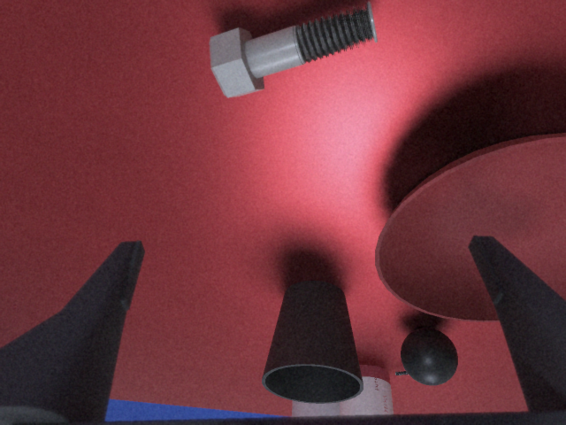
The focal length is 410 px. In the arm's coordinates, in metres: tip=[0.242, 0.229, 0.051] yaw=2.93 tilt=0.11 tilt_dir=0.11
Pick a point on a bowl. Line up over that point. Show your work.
Bowl: at (478, 205)
Going straight down, the gripper lands at: (316, 52)
Gap right in the image ~ 0.126 m
Gap up in the image ~ -0.120 m
Image right, in the arm's axes = (cos(yaw), sin(yaw)) = (cos(2.93), sin(2.93)) = (-0.978, 0.210)
Image up, in the arm's axes = (-sin(yaw), cos(yaw)) = (-0.210, -0.978)
Move = gap right * image right + gap up * image up = 0.126 * (-0.978, 0.210) + (-0.120) * (-0.210, -0.978) = (-0.098, 0.144) m
New position = tip + move = (0.242, 0.229) + (-0.098, 0.144) = (0.144, 0.373) m
Distance to move = sqrt((-0.098)**2 + 0.144**2) = 0.174 m
Lined up already (within 0.02 m)? 0.174 >= 0.02, so no
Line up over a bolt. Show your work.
Bolt: at (284, 49)
Going straight down, the gripper lands at: (316, 52)
Gap right in the image ~ -0.016 m
Gap up in the image ~ 0.002 m
Image right, in the arm's axes = (cos(yaw), sin(yaw)) = (cos(2.93), sin(2.93)) = (-0.978, 0.210)
Image up, in the arm's axes = (-sin(yaw), cos(yaw)) = (-0.210, -0.978)
Move = gap right * image right + gap up * image up = -0.016 * (-0.978, 0.210) + 0.002 * (-0.210, -0.978) = (0.015, -0.005) m
New position = tip + move = (0.242, 0.229) + (0.015, -0.005) = (0.257, 0.224) m
Distance to move = sqrt(0.015**2 + (-0.005)**2) = 0.016 m
Lined up already (within 0.02 m)? 0.016 < 0.02, so yes
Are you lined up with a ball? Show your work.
Ball: at (429, 356)
Going straight down, the gripper lands at: (316, 52)
Gap right in the image ~ 0.131 m
Gap up in the image ~ -0.294 m
Image right, in the arm's axes = (cos(yaw), sin(yaw)) = (cos(2.93), sin(2.93)) = (-0.978, 0.210)
Image up, in the arm's axes = (-sin(yaw), cos(yaw)) = (-0.210, -0.978)
Move = gap right * image right + gap up * image up = 0.131 * (-0.978, 0.210) + (-0.294) * (-0.210, -0.978) = (-0.066, 0.315) m
New position = tip + move = (0.242, 0.229) + (-0.066, 0.315) = (0.176, 0.544) m
Distance to move = sqrt((-0.066)**2 + 0.315**2) = 0.322 m
Lined up (within 0.02 m)? 0.322 >= 0.02, so no
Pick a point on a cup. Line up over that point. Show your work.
Cup: at (316, 343)
Going straight down, the gripper lands at: (316, 52)
Gap right in the image ~ 0.016 m
Gap up in the image ~ -0.227 m
Image right, in the arm's axes = (cos(yaw), sin(yaw)) = (cos(2.93), sin(2.93)) = (-0.978, 0.210)
Image up, in the arm's axes = (-sin(yaw), cos(yaw)) = (-0.210, -0.978)
Move = gap right * image right + gap up * image up = 0.016 * (-0.978, 0.210) + (-0.227) * (-0.210, -0.978) = (0.032, 0.225) m
New position = tip + move = (0.242, 0.229) + (0.032, 0.225) = (0.274, 0.454) m
Distance to move = sqrt(0.032**2 + 0.225**2) = 0.227 m
Lined up already (within 0.02 m)? 0.227 >= 0.02, so no
